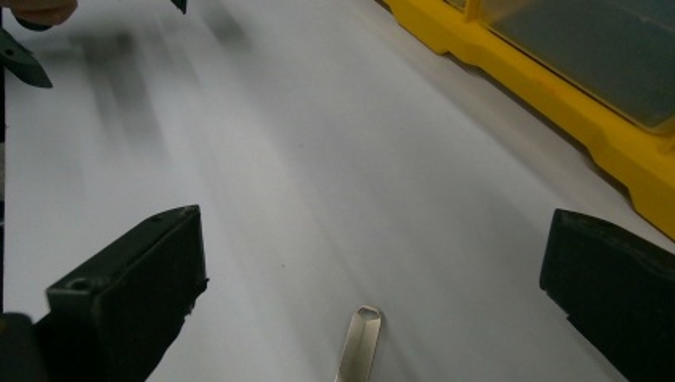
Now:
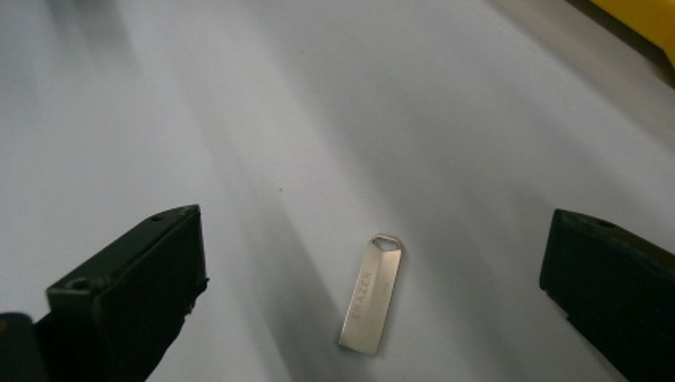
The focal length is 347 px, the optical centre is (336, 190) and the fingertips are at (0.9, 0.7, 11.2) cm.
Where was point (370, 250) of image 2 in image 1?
[355, 319]
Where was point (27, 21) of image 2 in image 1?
[78, 117]
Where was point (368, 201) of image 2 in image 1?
[354, 275]
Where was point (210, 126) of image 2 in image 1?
[225, 208]
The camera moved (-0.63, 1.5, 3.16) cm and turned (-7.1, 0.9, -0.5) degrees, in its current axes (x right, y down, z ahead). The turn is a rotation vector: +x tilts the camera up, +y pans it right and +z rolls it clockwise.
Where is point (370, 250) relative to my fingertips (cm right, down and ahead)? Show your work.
In image 1: (355, 319)
Lens distortion: small
Without the rotation = (355, 319) rotated by (7.1, -0.9, 0.5) degrees = (348, 272)
Shift in x = 348 - 370 = -22 px
Pixels from centre = 348 - 336 = 12 px
Depth = (focal length * move right - pixels from centre * move ahead) / shift = (347 * (-0.63) - 12 * 3.16) / (-22) = (-218.61 - 37.92) / (-22) = -256.53 / (-22) = 11.7 cm
Right of the camera = (x - centre x) * depth / focal length = (370 - 336) * 11.7 / 347 = 1.1 cm
Down from the camera = (y - centre y) * depth / focal length = (250 - 190) * 11.7 / 347 = 2.0 cm
From the fingertips = (right, down, depth) - fingertips = (1.1, 2.0, 11.7) - (0.9, 0.7, 11.2) = (0.2, 1.3, 0.5) cm
Is that point where the fingertips would close? maybe
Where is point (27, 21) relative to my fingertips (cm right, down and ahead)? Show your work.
In image 1: (78, 117)
Lens distortion: small
Without the rotation = (78, 117) rotated by (7.1, -0.9, 0.5) degrees = (61, 67)
Shift in y = 67 - 21 = 46 px
Pixels from centre = 67 - 190 = -123 px
Depth = (focal length * move down - pixels from centre * move ahead) / shift = (347 * 1.5 - (-123) * 3.16) / 46 = (520.5 - (-388.68)) / 46 = 909.18 / 46 = 19.8 cm
Right of the camera = (x - centre x) * depth / focal length = (27 - 336) * 19.8 / 347 = -17.6 cm
Down from the camera = (y - centre y) * depth / focal length = (21 - 190) * 19.8 / 347 = -9.6 cm
From the fingertips = (right, down, depth) - fingertips = (-17.6, -9.6, 19.8) - (0.9, 0.7, 11.2) = (-18.5, -10.3, 8.6) cm
Is that point where the fingertips would close? no
